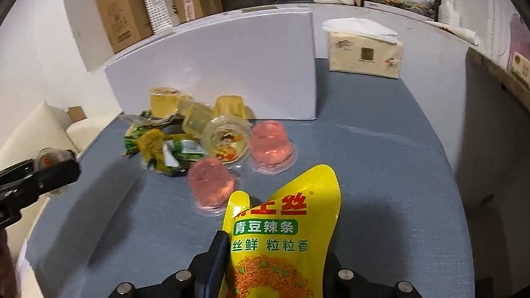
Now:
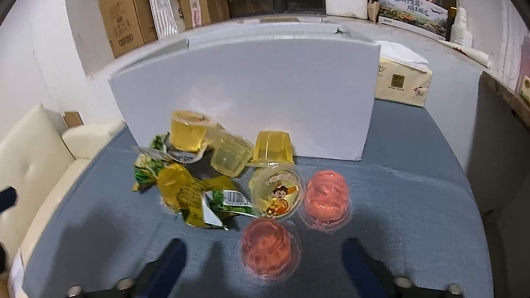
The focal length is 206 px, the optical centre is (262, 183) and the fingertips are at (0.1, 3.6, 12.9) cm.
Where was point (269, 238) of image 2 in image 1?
[208, 171]
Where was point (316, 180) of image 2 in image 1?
[258, 128]
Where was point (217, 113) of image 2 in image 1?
[189, 88]
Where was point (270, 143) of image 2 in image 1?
[225, 105]
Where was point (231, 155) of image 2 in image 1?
[197, 119]
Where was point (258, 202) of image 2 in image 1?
[209, 149]
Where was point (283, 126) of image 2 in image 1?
[240, 92]
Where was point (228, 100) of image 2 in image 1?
[199, 76]
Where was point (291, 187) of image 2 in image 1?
[237, 136]
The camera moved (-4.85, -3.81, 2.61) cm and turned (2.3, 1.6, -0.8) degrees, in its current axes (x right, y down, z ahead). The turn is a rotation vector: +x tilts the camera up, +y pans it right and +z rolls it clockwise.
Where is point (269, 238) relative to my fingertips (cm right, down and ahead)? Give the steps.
Same point in image 1: (208, 171)
Lens distortion: small
Without the rotation = (208, 171) rotated by (-2.3, -1.6, 0.8) degrees = (202, 178)
Parallax in x = 202 - 269 = -67 px
Pixels from centre = 202 - 262 = -60 px
Depth = (focal length · move right - pixels from centre · move ahead) / parallax = (206 · (-4.85) - (-60) · 2.61) / (-67) = (-999.1 - (-156.6)) / (-67) = -842.5 / (-67) = 12.6 cm
Right of the camera = (x - centre x) · depth / focal length = (269 - 262) · 12.6 / 206 = 0.4 cm
Down from the camera = (y - centre y) · depth / focal length = (238 - 183) · 12.6 / 206 = 3.4 cm
From the fingertips = (right, down, depth) - fingertips = (0.4, 3.4, 12.6) - (0.1, 3.6, 12.9) = (0.3, -0.2, -0.3) cm
Between the fingers? yes
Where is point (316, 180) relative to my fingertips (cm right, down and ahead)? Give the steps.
Same point in image 1: (258, 128)
Lens distortion: small
Without the rotation = (258, 128) rotated by (-2.3, -1.6, 0.8) degrees = (253, 137)
Parallax in x = 253 - 316 = -63 px
Pixels from centre = 253 - 262 = -9 px
Depth = (focal length · move right - pixels from centre · move ahead) / parallax = (206 · (-4.85) - (-9) · 2.61) / (-63) = (-999.1 - (-23.49)) / (-63) = -975.61 / (-63) = 15.5 cm
Right of the camera = (x - centre x) · depth / focal length = (316 - 262) · 15.5 / 206 = 4.1 cm
Down from the camera = (y - centre y) · depth / focal length = (180 - 183) · 15.5 / 206 = -0.2 cm
From the fingertips = (right, down, depth) - fingertips = (4.1, -0.2, 15.5) - (0.1, 3.6, 12.9) = (4.0, -3.8, 2.6) cm
Between the fingers? no
